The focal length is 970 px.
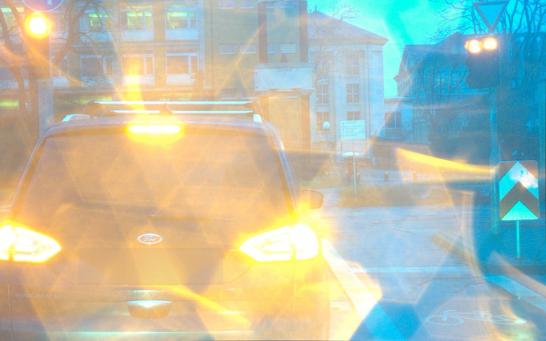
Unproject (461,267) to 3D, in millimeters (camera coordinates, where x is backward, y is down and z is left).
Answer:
(-12508, 1286, -2439)

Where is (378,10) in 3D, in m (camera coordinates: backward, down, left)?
(-15.67, -2.51, -1.73)

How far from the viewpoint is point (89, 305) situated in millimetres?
4647

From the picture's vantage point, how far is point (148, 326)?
15.5 ft

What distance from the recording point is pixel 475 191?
12564 millimetres

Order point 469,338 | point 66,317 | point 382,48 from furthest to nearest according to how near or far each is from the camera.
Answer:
point 382,48
point 469,338
point 66,317

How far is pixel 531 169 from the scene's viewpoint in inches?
487

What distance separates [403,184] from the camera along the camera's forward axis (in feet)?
41.8

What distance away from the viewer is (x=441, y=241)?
12606 millimetres

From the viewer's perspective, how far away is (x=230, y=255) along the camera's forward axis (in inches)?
187

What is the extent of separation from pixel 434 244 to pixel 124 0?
5125 millimetres

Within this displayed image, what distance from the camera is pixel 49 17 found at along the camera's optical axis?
496 inches

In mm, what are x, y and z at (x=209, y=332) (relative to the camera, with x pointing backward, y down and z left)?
(-4684, 792, 298)

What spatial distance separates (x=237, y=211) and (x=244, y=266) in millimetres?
269

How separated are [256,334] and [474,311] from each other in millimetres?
8166

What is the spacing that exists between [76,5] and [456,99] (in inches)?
199

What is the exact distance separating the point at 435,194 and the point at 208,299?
8319mm

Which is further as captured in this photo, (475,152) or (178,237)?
(475,152)

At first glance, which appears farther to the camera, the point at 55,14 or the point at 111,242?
the point at 55,14

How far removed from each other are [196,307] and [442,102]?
8.41 meters

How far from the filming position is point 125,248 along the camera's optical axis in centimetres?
474

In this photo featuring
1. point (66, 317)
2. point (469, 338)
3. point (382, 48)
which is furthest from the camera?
point (382, 48)
